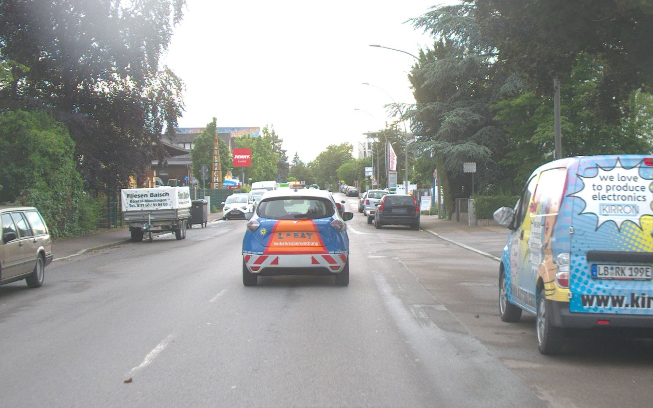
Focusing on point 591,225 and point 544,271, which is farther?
point 544,271

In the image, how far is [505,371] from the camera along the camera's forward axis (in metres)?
9.79

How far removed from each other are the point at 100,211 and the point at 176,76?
26.9ft

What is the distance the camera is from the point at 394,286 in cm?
1853

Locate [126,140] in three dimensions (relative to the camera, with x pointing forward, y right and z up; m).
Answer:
(45.48, -7.72, 2.30)

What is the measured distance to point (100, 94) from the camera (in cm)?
4460

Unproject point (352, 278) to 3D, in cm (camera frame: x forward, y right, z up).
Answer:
(1774, 44, -119)

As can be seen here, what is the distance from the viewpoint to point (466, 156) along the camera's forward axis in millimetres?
46883

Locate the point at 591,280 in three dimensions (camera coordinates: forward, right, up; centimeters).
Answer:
(1007, 231, -69)

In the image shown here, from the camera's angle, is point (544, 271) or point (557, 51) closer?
point (544, 271)

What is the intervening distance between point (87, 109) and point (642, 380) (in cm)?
3749

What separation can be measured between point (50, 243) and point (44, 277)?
600 millimetres

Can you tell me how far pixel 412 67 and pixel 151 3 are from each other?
14963 mm

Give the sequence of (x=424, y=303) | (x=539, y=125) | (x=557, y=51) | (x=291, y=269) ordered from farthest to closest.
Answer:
(x=539, y=125)
(x=557, y=51)
(x=291, y=269)
(x=424, y=303)

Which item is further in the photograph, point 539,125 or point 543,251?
point 539,125

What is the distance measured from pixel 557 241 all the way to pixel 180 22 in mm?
37110

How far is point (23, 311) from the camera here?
15141 millimetres

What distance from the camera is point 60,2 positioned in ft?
148

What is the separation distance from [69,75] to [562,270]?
42836 mm

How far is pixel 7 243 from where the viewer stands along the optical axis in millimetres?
17533

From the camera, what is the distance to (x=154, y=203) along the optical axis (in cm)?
3845

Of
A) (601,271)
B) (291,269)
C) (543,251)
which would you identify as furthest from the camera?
(291,269)

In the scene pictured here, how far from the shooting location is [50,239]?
794 inches
